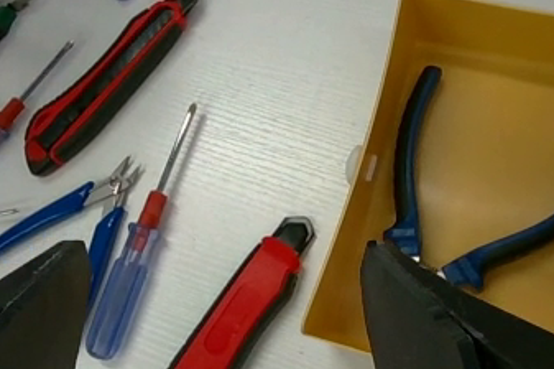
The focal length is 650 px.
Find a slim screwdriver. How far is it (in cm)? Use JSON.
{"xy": [115, 308], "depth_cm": 37.8}
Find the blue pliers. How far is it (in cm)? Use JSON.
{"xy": [466, 270], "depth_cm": 32.1}
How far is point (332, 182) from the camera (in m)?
0.377
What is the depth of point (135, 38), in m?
0.429
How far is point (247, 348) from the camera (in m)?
0.354
